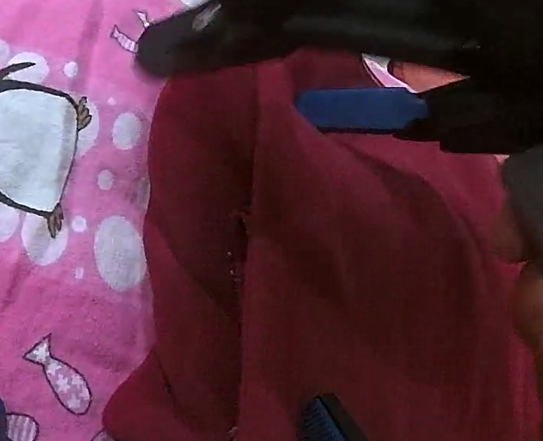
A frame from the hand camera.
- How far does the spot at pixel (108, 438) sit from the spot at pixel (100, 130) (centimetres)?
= 9.4
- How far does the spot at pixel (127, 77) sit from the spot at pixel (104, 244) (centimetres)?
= 6.0
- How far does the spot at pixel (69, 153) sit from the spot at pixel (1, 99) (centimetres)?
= 2.8
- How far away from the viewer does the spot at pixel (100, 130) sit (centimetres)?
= 14.0
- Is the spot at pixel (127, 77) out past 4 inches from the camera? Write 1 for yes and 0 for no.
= 1
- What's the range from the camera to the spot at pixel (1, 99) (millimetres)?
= 123
